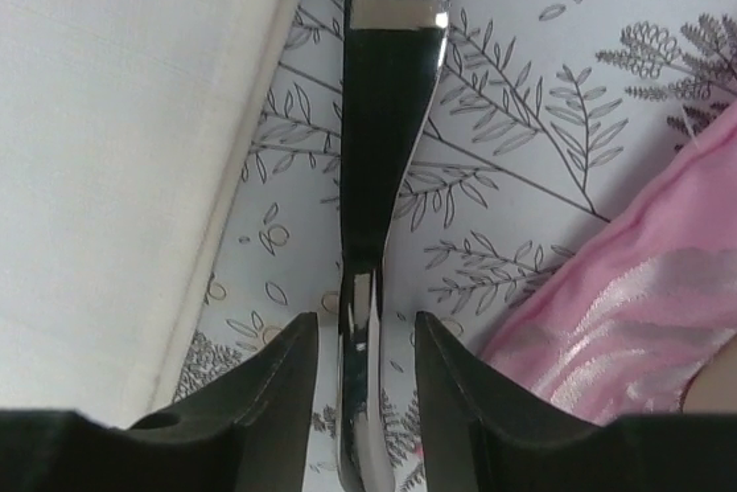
(1) Distance between end-effector fingertips and the napkin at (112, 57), in millimetres? Just the number.
Solution: 92
